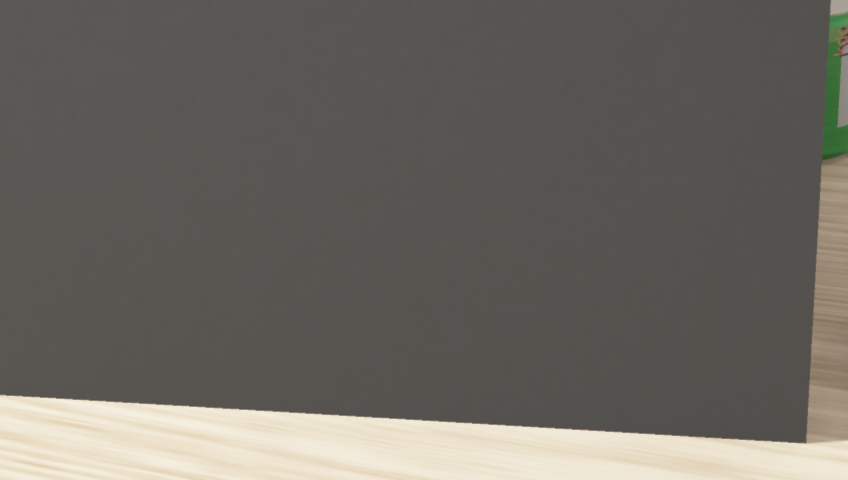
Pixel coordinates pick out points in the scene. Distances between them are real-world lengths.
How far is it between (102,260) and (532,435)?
20.1 centimetres

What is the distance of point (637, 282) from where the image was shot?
633 mm

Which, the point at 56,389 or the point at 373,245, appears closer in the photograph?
the point at 373,245

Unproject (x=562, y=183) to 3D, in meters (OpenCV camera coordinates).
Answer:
(0.055, -0.023, 0.622)

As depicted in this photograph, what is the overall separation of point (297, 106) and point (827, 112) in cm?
40.4

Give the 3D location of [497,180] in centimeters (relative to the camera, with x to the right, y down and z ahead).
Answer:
(3.0, -2.4, 62.7)

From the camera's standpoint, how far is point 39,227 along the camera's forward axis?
0.679 metres

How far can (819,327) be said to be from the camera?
2.429ft

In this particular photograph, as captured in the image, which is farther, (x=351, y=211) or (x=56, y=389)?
(x=56, y=389)

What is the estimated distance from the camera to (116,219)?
670mm

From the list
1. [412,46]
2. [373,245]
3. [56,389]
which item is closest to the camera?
[412,46]

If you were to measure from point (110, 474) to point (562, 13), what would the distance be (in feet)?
0.878

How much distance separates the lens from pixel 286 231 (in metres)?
0.656

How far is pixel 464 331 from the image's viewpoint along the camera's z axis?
658mm

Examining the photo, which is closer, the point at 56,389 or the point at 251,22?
the point at 251,22

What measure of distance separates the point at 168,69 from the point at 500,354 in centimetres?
18.2

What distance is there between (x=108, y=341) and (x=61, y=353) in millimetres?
25

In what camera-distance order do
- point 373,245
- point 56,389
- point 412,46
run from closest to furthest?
point 412,46 → point 373,245 → point 56,389

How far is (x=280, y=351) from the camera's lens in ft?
2.234

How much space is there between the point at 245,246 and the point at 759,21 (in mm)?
233

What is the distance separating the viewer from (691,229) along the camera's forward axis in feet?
2.030

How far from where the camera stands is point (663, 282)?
631 millimetres

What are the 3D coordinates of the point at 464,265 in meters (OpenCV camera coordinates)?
(0.017, 0.011, 0.645)
